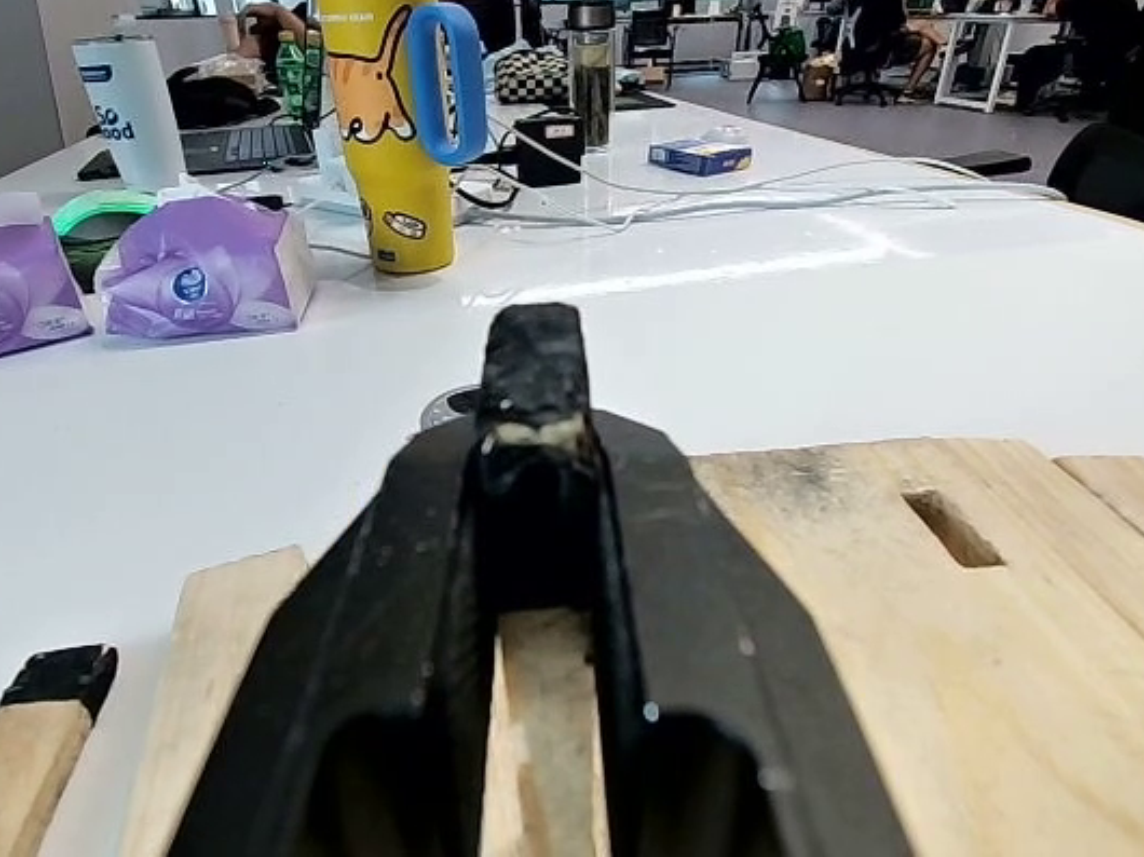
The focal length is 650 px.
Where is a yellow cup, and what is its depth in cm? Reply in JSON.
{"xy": [383, 14], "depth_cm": 38.6}
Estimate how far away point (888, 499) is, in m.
0.194
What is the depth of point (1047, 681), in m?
0.142
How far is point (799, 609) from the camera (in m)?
0.060
